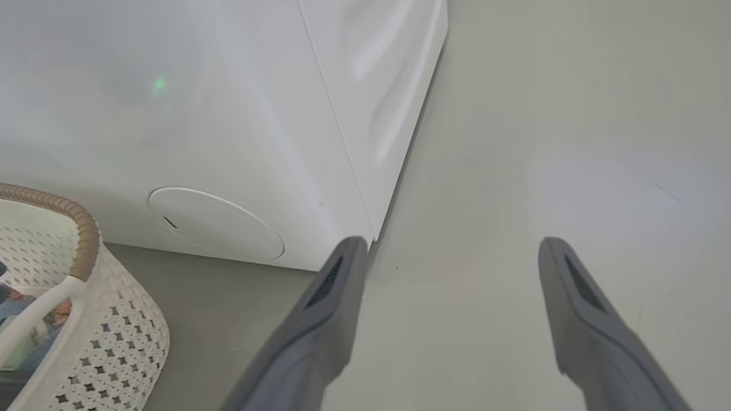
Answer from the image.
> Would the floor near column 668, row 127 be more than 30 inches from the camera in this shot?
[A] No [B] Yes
A
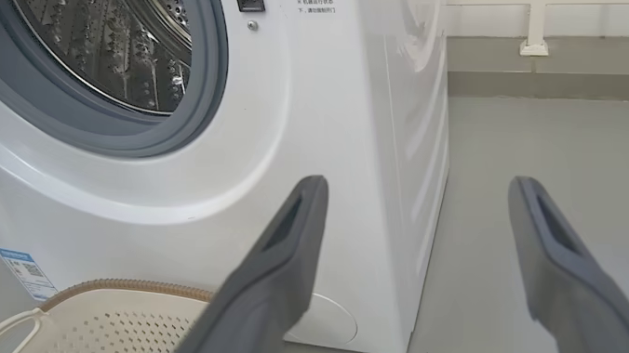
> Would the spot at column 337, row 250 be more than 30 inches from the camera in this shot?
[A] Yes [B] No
B
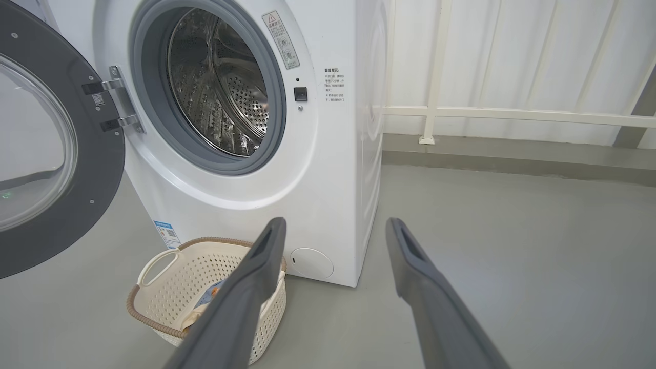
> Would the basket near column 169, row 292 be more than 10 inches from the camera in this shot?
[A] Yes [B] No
A
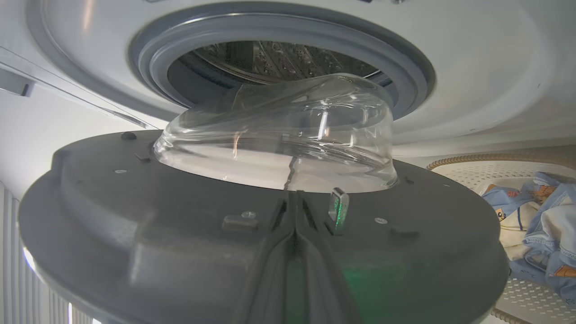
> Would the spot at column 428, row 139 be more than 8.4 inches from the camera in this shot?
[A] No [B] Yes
B
